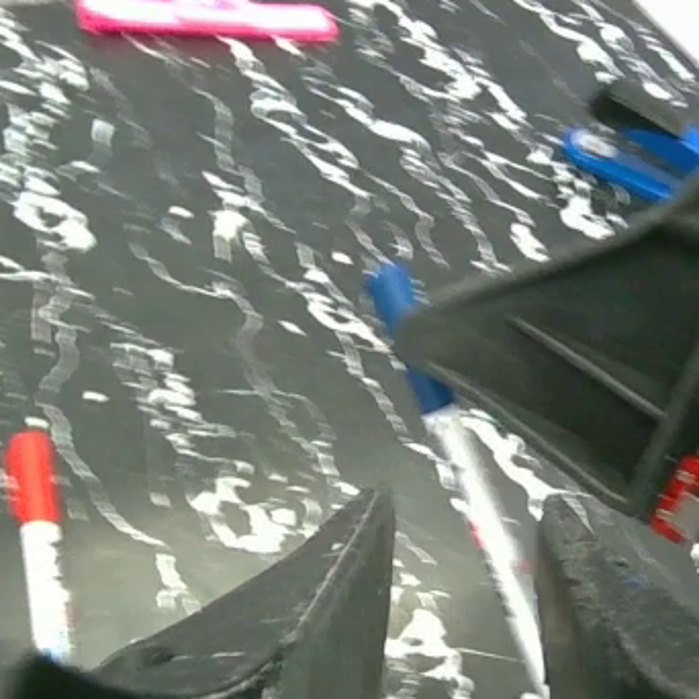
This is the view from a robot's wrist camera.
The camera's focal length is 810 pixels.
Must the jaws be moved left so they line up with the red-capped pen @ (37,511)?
yes
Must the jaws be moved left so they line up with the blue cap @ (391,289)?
yes
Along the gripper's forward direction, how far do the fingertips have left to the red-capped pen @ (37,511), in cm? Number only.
9.6
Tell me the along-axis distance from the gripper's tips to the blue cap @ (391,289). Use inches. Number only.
3.2
